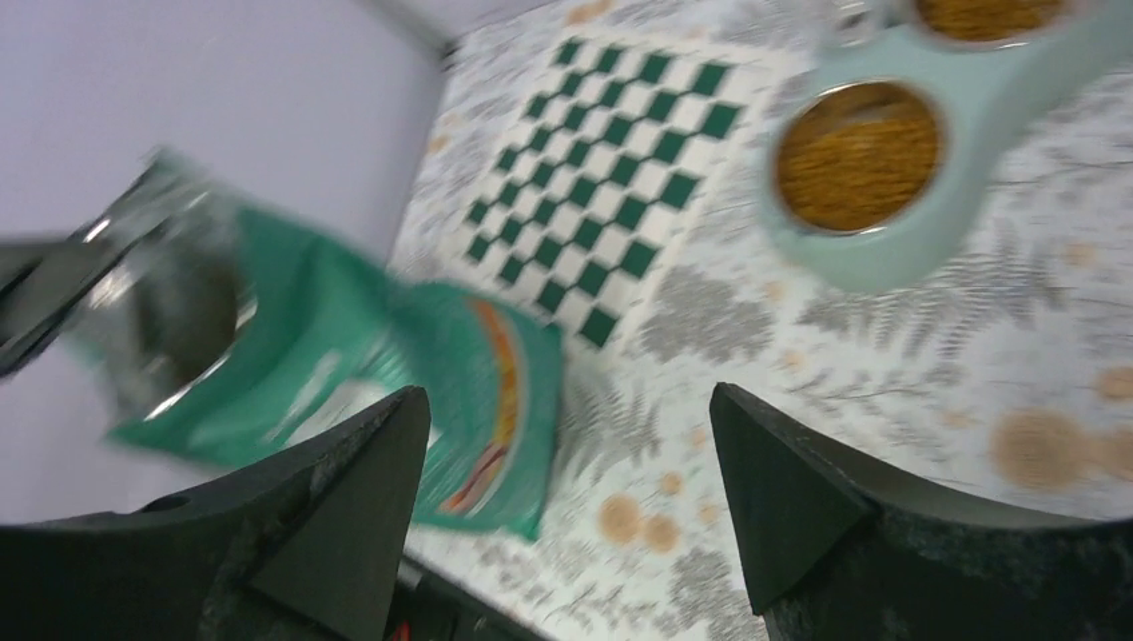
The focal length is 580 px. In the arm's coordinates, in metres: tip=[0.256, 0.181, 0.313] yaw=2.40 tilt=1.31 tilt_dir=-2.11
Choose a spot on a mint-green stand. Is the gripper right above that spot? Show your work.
Mint-green stand: at (993, 87)
Where the gripper would land: (862, 489)
Error right in the picture ≈ 0.127 m
Error up in the picture ≈ 0.227 m
Picture right, in the arm's axes = (cos(yaw), sin(yaw)) = (cos(2.40), sin(2.40)) = (-0.737, 0.675)
Picture up, in the arm's axes = (-sin(yaw), cos(yaw)) = (-0.675, -0.737)
Move = error right × picture right + error up × picture up = 0.127 × (-0.737, 0.675) + 0.227 × (-0.675, -0.737) = (-0.247, -0.082) m
Goal = tip + move = (0.256, 0.181) + (-0.247, -0.082) = (0.009, 0.099) m
Distance to move = √((-0.247)² + (-0.082)²) = 0.260 m
Lined up (within 0.02 m)? 0.260 ≥ 0.02, so no
